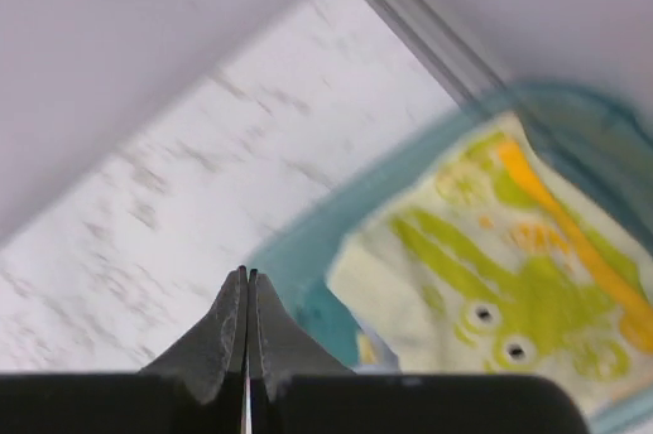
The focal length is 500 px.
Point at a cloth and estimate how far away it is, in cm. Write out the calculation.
Position in the image: (490, 269)
Edge pixels: (413, 186), (606, 404)
Apparent size = sqrt((606 - 413)^2 + (404 - 186)^2) = 291 px
Physical size: about 21.8 cm
Distance from the camera = focal length * physical size / apparent size = 500 * 21.8 / 291 = 37.5 cm
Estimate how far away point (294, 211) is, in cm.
54.8
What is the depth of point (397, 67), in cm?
53.9
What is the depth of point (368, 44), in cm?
56.1
